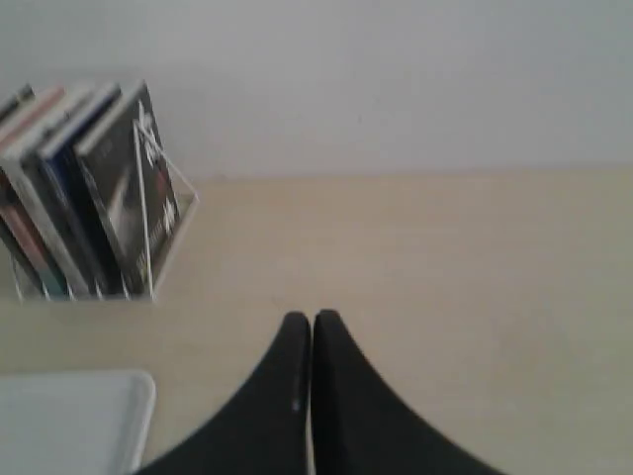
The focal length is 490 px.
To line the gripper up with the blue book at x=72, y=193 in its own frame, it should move 0.217 metres left and 0.064 metres down.
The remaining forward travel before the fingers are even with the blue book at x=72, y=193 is 0.330 metres.
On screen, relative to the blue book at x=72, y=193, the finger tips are lower.
